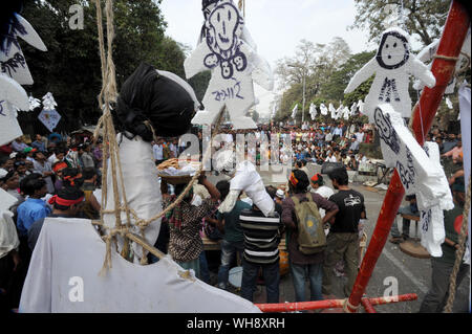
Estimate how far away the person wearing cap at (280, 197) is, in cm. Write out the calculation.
Edges: (281, 188), (279, 204)
Actual span ≈ 23.9 cm
Apparent span = √((281 − 279)² + (204 − 188)²) = 16 px
Focal length ≈ 270 px
Depth = focal length × actual span / apparent span = 270 × 23.9 / 16 = 403.3 cm
